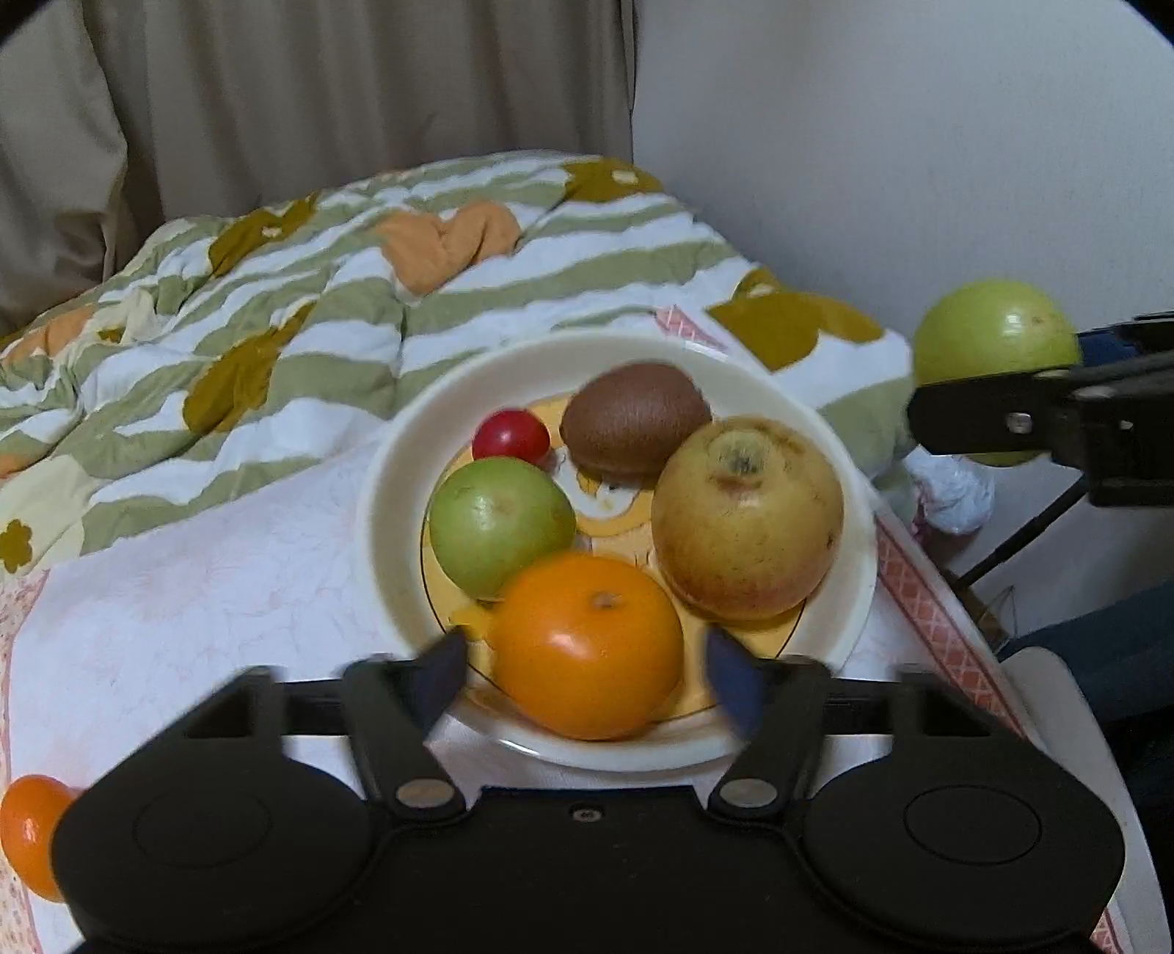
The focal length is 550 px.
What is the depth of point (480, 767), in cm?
17.3
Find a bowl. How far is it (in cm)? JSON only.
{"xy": [425, 442], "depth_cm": 22.7}
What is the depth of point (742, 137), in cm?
76.7
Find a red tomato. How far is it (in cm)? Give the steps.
Location: (511, 432)
Opposite edges: (476, 432), (548, 439)
Size in the image = √((548 − 476)² + (439 − 432)²) = 72 px
Physical size ≈ 3.1 cm
Depth = focal length × physical size / size in the image = 550 × 3.1 / 72 = 23.7 cm
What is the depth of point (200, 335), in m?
0.61
